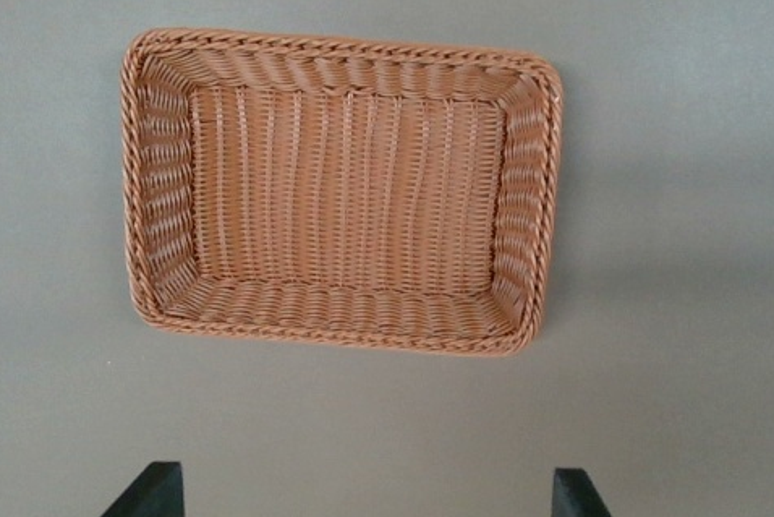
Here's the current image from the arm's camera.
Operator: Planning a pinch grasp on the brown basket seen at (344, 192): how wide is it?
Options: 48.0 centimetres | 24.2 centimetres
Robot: 24.2 centimetres
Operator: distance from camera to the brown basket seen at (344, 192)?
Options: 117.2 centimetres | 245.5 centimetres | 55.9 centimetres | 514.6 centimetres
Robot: 55.9 centimetres
